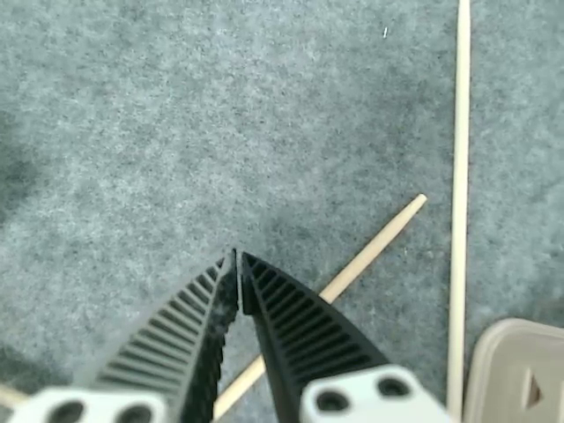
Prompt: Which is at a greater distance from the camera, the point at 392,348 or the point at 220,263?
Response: point at 392,348

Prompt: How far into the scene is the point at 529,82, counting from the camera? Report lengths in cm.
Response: 18.0

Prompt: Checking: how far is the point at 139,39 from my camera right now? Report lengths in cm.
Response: 16.1

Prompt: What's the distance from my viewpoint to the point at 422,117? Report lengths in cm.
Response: 17.3

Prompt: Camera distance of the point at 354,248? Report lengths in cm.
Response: 16.3

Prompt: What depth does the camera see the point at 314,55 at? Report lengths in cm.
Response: 16.9

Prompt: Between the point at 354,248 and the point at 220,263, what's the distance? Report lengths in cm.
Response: 6.3

